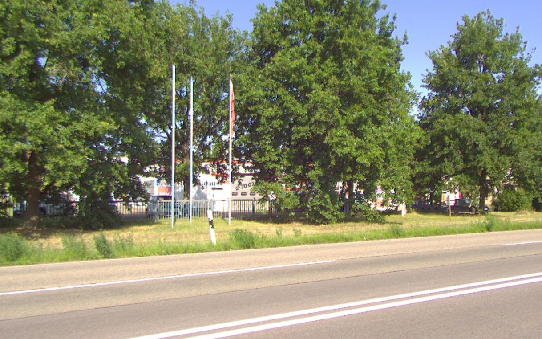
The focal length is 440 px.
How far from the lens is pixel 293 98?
20.9m

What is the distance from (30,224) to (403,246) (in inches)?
551

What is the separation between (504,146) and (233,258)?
25.7 m

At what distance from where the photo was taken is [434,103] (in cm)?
3437

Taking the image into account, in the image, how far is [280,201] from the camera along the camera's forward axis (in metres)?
22.3

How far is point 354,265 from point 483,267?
2.27 meters

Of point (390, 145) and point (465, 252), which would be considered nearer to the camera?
point (465, 252)

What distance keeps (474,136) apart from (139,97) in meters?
21.3

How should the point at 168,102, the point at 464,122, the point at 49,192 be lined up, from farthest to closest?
the point at 464,122
the point at 168,102
the point at 49,192

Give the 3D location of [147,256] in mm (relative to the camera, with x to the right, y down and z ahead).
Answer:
(-2851, 1926, 10043)

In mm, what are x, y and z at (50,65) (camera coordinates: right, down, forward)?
(-6921, -3132, 13771)

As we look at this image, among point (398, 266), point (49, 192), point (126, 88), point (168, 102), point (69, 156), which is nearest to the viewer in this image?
point (398, 266)

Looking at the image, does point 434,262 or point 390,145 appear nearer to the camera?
point 434,262

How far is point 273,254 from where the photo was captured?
395 inches

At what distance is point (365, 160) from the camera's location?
20.2m

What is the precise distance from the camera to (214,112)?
26.4 m

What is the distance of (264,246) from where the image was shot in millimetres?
11521

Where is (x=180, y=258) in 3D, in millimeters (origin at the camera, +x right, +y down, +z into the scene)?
(-1908, 1820, 9238)

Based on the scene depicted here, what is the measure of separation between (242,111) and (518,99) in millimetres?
17892

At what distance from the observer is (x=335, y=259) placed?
352 inches

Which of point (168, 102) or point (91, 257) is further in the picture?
point (168, 102)

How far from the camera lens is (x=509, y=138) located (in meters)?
28.3

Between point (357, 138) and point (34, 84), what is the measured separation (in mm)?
13366
